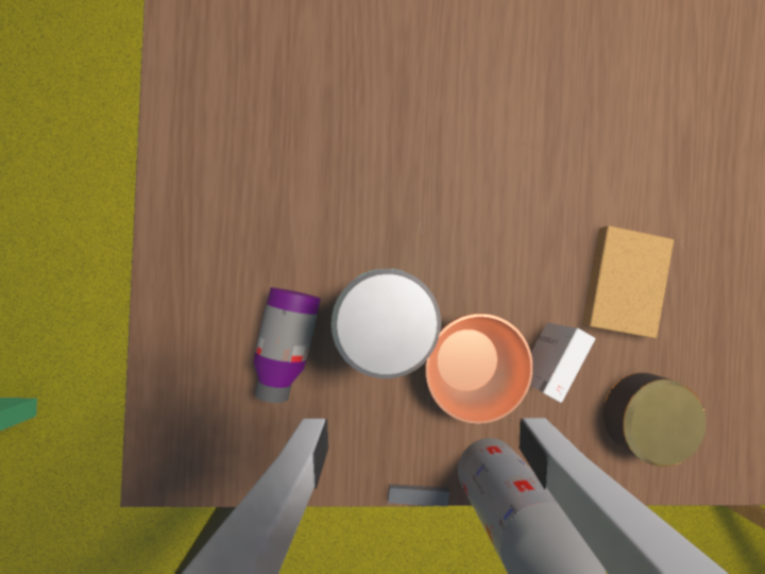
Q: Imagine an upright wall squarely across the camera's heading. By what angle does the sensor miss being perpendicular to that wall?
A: about 4 deg
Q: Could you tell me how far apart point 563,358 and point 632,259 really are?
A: about 0.14 meters
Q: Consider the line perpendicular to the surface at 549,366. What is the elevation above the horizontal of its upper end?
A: about 0 deg
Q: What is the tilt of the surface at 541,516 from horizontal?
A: about 90 deg
